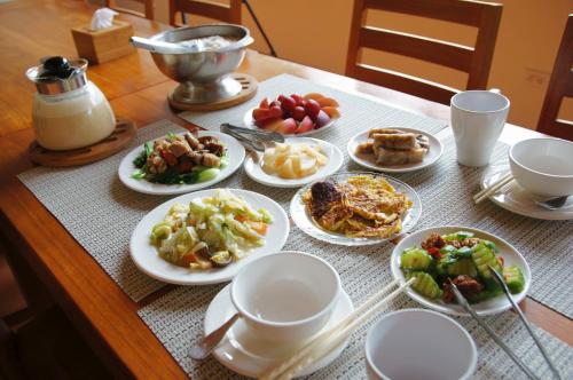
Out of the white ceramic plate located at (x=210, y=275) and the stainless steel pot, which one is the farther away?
the stainless steel pot
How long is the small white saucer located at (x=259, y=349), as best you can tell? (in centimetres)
roughly 16.7 cm
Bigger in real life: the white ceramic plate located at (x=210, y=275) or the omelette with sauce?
the white ceramic plate
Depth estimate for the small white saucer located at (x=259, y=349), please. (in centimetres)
roughly 87.0 cm
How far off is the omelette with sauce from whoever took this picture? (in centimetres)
roughly 110.4 cm
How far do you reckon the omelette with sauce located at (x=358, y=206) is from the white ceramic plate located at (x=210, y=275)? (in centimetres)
roughly 25.3 cm
